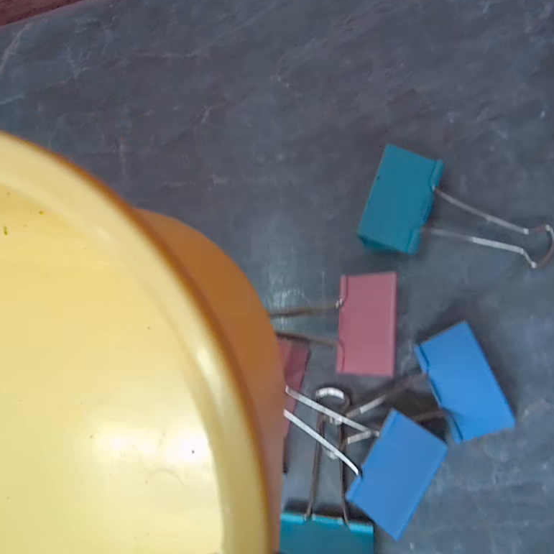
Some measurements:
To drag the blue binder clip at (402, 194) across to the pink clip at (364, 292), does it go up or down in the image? down
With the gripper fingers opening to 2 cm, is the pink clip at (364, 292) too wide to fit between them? Yes
